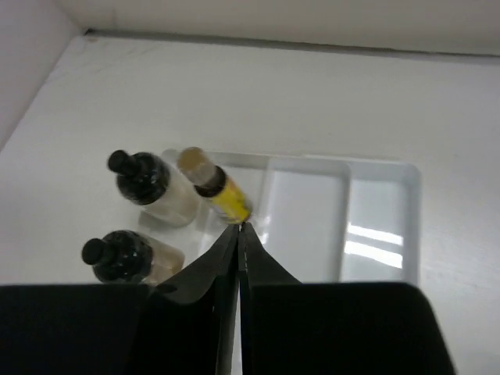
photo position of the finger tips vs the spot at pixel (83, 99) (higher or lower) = Lower.
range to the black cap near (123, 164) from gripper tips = 8.1 inches.
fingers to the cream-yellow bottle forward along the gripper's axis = 4.6 inches.
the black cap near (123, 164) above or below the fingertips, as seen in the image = Above.
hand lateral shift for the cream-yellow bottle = Left 1.2 inches.
